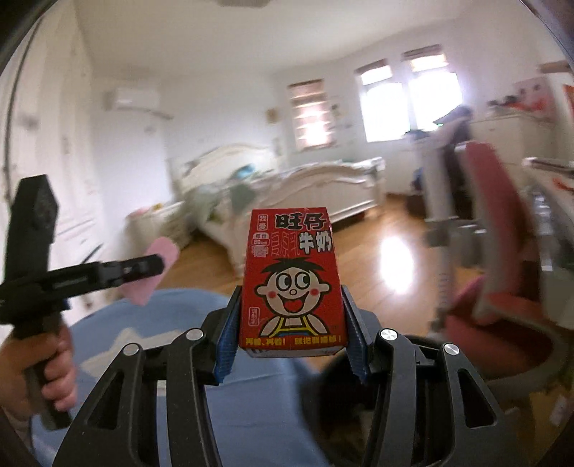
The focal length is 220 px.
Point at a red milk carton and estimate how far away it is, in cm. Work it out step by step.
Position in the image: (291, 283)
Edges: (243, 284), (339, 281)
Size in the image = √((339 − 243)² + (284 − 281)²) = 96 px
True size ≈ 4.7 cm
Distance = focal length × true size / size in the image = 220 × 4.7 / 96 = 10.8 cm
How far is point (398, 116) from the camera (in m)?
2.79
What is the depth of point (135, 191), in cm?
239.8
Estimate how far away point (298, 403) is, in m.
0.19
